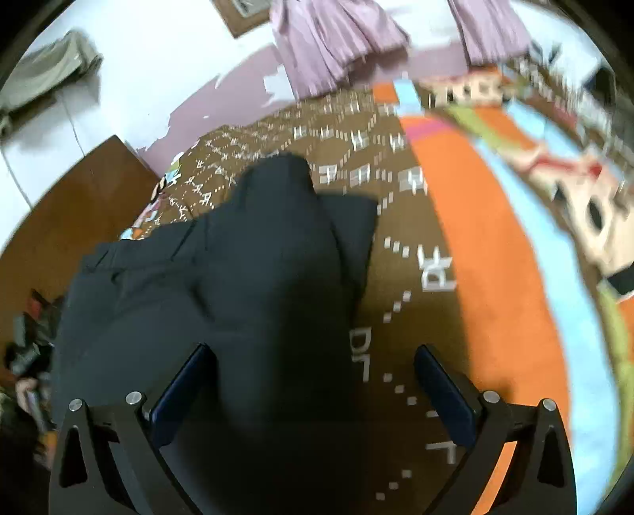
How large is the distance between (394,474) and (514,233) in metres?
0.17

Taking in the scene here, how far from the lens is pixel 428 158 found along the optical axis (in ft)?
0.68

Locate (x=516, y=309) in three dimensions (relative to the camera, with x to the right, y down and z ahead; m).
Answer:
(0.123, 0.020, 0.108)

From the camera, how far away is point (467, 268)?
0.14 metres

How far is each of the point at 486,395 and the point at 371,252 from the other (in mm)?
124

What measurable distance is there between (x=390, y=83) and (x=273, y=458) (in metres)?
0.88

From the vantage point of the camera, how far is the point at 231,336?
0.11m

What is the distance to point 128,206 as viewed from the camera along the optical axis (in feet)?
3.17

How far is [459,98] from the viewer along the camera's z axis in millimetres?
460

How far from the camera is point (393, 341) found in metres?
0.13

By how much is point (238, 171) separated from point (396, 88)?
549mm

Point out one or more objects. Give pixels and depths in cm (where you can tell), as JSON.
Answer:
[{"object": "wooden headboard", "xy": [79, 206]}, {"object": "garment", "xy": [238, 285]}, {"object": "bed cover", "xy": [495, 277], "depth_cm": 12.4}]

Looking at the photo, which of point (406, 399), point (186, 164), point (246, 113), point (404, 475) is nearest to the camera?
point (404, 475)

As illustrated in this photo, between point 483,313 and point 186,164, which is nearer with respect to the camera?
point 483,313

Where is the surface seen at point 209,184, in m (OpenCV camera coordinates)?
(-0.221, -0.196, 0.461)

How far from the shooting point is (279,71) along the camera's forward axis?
0.73m

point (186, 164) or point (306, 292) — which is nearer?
point (306, 292)

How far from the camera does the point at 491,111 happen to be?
0.38 meters
